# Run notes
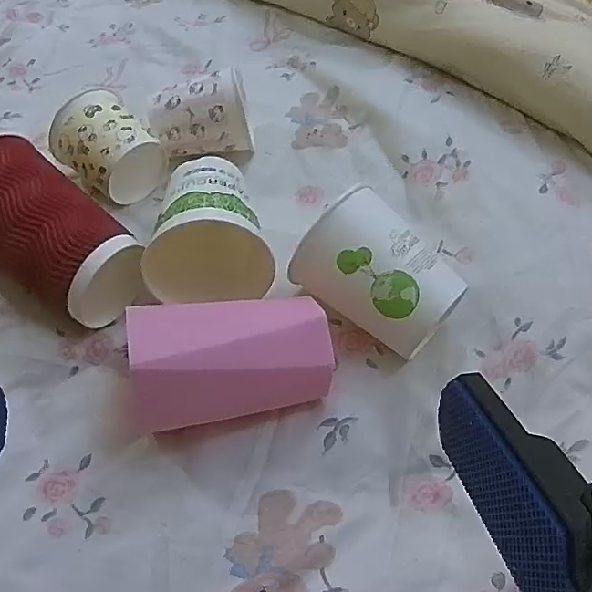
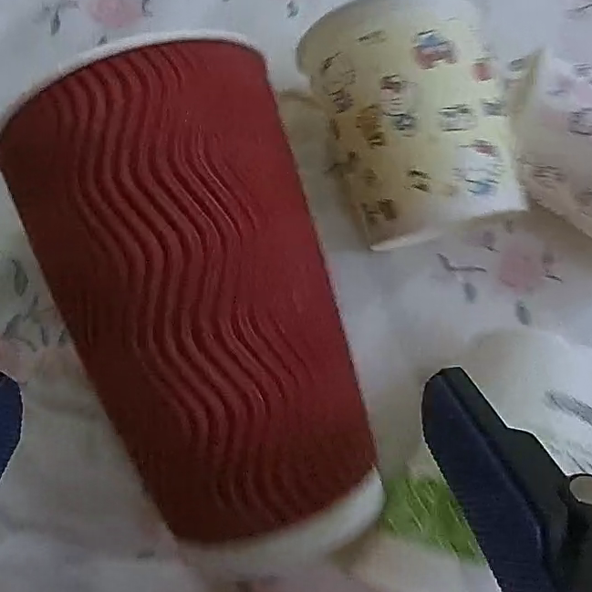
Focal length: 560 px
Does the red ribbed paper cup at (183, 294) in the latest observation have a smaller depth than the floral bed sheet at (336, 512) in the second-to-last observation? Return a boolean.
true
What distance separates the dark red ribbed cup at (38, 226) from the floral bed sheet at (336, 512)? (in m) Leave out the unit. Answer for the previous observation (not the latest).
0.222
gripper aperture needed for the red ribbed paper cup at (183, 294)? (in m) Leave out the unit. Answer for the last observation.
0.067
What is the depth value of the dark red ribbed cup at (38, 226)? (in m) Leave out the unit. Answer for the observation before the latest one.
0.314
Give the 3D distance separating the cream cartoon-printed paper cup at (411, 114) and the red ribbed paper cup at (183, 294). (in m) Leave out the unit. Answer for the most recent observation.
0.082
